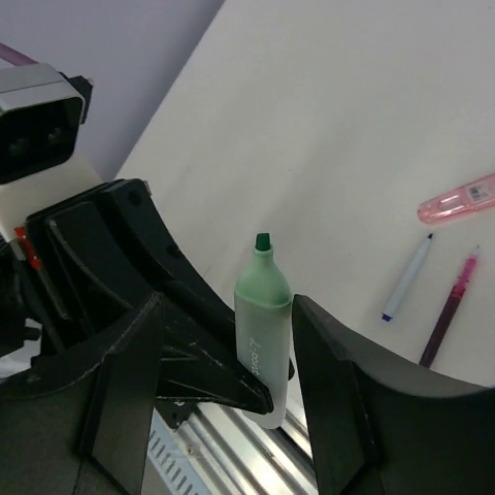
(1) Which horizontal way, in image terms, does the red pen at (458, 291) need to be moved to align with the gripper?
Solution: left
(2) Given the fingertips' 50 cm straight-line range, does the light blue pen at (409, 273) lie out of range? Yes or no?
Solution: no
